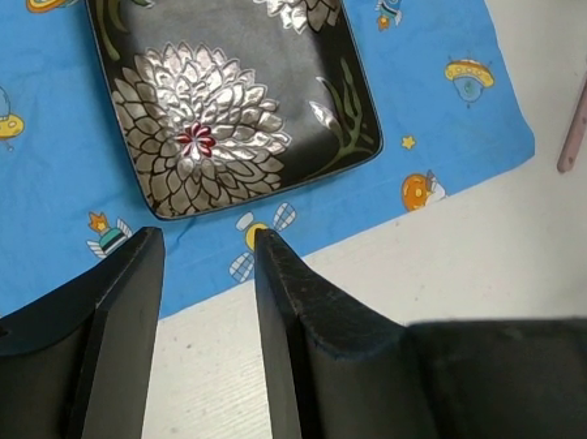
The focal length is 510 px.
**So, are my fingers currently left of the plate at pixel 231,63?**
yes

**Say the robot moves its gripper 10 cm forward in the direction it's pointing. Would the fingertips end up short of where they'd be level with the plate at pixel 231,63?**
yes

